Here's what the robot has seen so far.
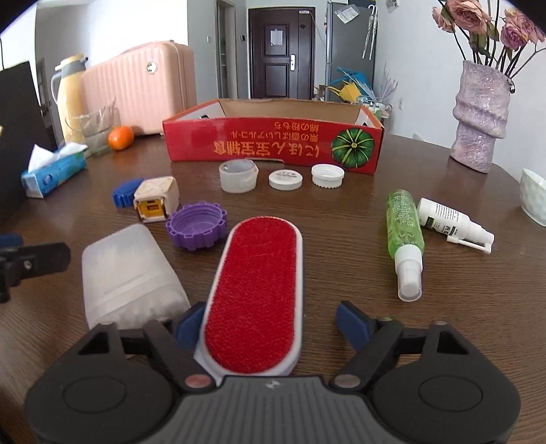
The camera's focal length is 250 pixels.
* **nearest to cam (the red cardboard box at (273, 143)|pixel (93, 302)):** pixel (93, 302)
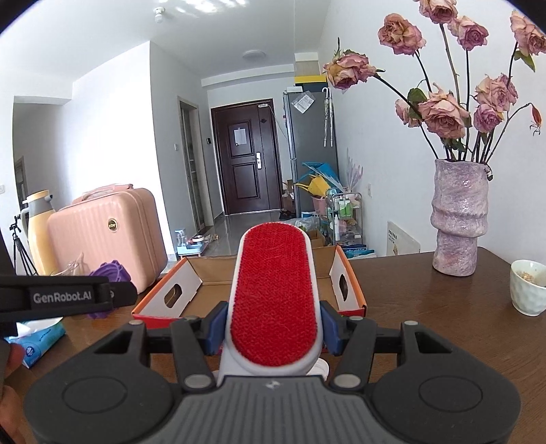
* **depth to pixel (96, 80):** 208cm
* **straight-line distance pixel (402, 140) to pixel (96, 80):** 344cm
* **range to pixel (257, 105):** 416cm
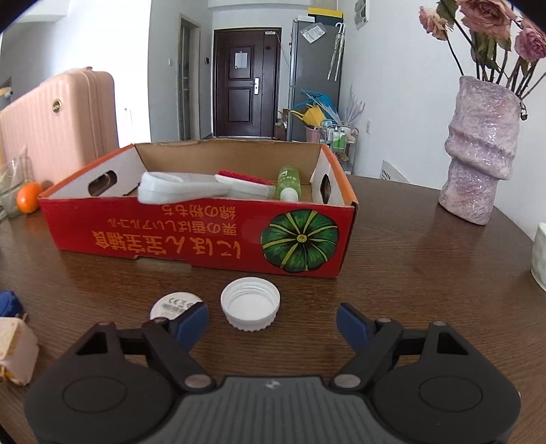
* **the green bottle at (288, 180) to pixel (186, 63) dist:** 372cm
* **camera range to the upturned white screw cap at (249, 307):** 17cm
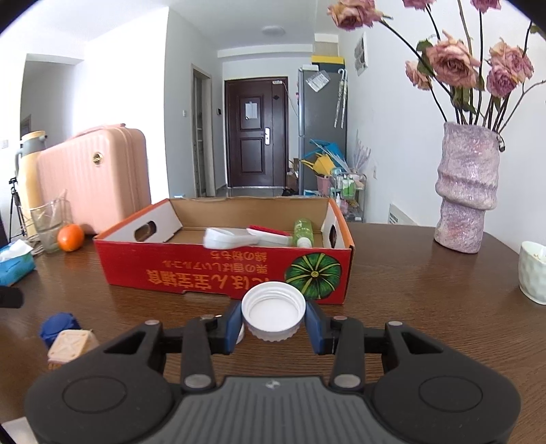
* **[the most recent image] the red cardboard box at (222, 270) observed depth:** 27cm
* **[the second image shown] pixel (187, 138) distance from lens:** 350cm
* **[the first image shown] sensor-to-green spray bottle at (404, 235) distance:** 19cm
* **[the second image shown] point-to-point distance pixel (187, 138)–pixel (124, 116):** 130cm
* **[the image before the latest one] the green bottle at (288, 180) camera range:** 32cm
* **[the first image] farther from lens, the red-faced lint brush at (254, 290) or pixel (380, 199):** pixel (380, 199)
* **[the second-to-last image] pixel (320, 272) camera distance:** 21cm
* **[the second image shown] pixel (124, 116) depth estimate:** 227cm
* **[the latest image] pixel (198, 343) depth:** 7cm
